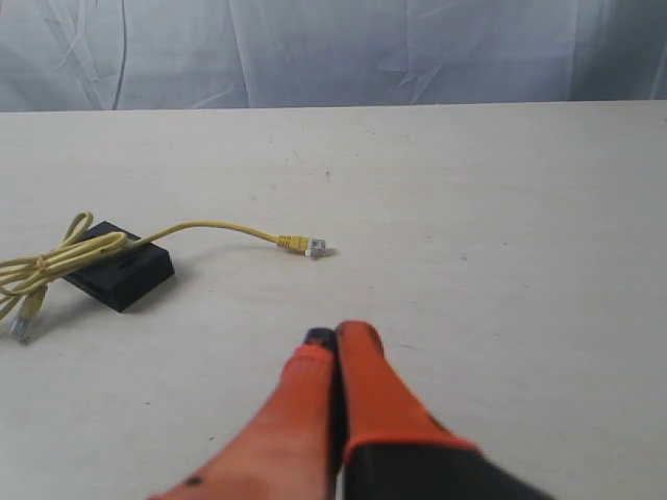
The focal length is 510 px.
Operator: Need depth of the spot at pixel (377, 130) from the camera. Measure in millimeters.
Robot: 605 millimeters
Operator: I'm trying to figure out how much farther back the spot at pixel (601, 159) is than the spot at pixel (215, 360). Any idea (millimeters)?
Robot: 167 millimeters
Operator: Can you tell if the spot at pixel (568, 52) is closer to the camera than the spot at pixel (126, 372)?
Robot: no
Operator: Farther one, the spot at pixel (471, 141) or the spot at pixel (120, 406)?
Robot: the spot at pixel (471, 141)
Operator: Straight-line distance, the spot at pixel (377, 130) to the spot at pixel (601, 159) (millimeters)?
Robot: 237 millimeters
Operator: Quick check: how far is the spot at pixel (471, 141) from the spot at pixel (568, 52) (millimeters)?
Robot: 249 millimeters
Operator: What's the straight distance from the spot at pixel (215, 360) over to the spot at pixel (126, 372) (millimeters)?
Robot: 58 millimeters
